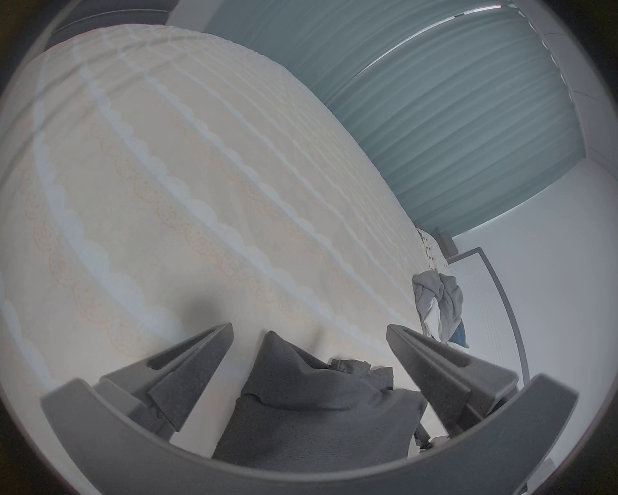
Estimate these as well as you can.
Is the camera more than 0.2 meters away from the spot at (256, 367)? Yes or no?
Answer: No.
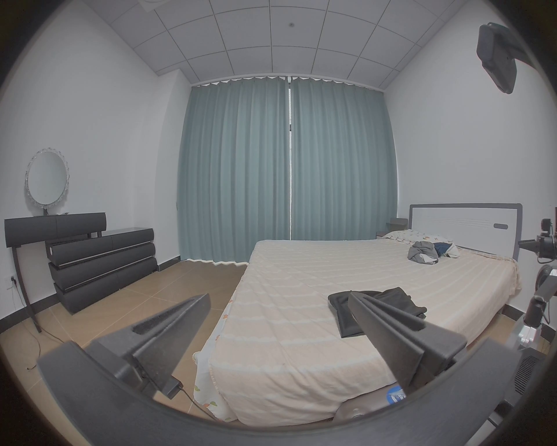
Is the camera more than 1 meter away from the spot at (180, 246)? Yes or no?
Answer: Yes.
